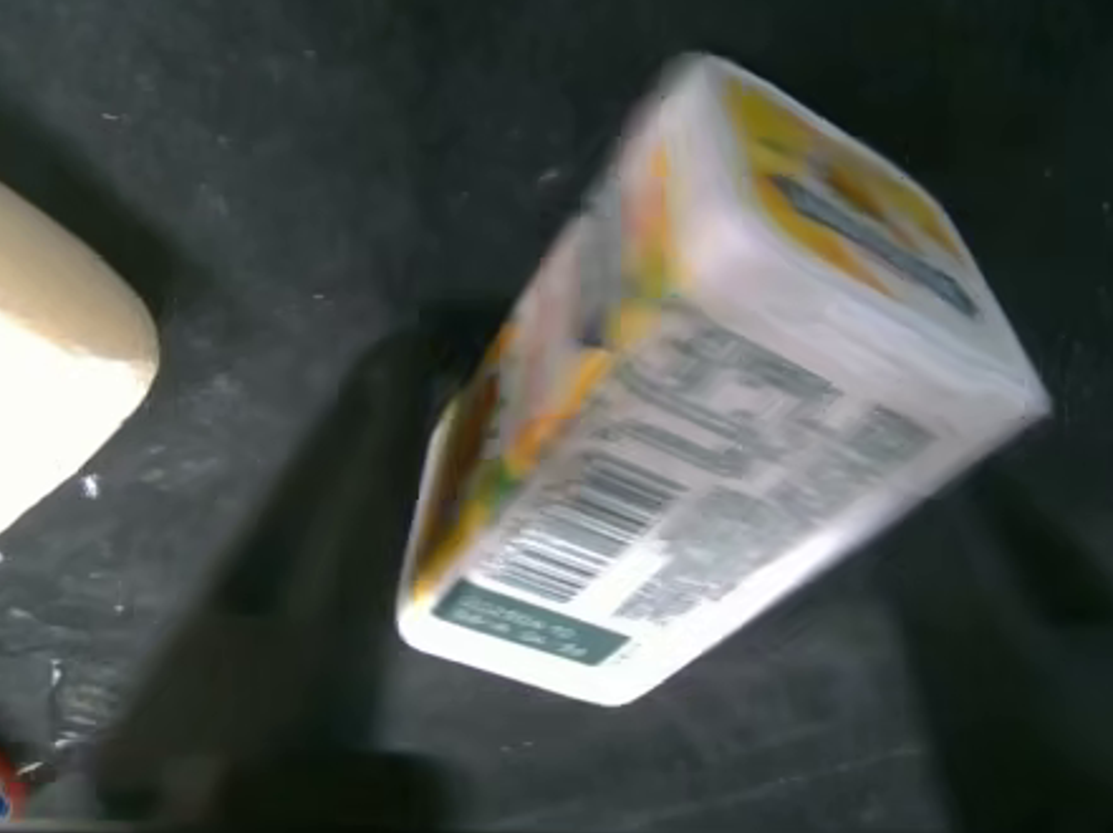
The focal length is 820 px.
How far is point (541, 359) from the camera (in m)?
0.099
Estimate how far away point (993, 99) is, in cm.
9.9
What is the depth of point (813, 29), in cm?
9.3
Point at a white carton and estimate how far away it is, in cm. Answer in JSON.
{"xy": [707, 389], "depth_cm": 8.1}
